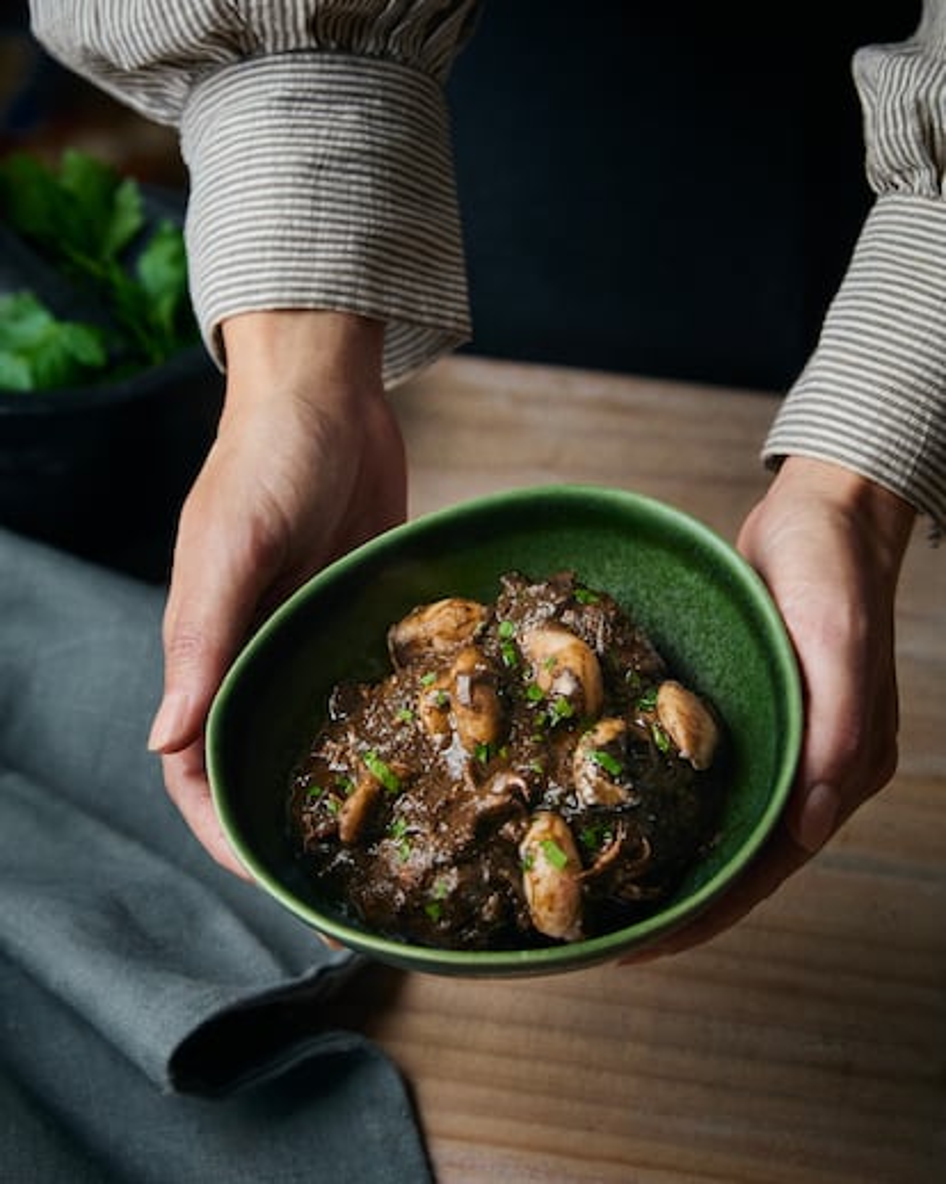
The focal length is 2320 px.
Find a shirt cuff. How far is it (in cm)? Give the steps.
Pixel: (325, 200)
Opposite edges: (213, 74), (460, 344)
Span in the image = sqrt((460 - 213)^2 + (344 - 74)^2) = 366 px
Physical span ≈ 12.9 cm
Distance from the camera = focal length * physical span / span in the image = 2320 * 12.9 / 366 = 81.8 cm
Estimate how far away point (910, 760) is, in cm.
86.3
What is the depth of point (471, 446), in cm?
100.4
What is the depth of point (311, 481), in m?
0.772
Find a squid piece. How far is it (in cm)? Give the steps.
Pixel: (554, 876)
Opposite edges: (544, 810), (563, 940)
Span in the image = sqrt((563 - 544)^2 + (940 - 810)^2) = 131 px
Physical span ≈ 3.7 cm
Distance from the camera = focal length * physical span / span in the image = 2320 * 3.7 / 131 = 65.5 cm
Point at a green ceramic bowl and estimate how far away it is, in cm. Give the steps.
Pixel: (474, 563)
Opposite edges: (209, 737), (784, 632)
Span in the image = sqrt((784 - 209)^2 + (737 - 632)^2) = 585 px
Physical span ≈ 18.3 cm
Distance from the camera = focal length * physical span / span in the image = 2320 * 18.3 / 585 = 72.6 cm
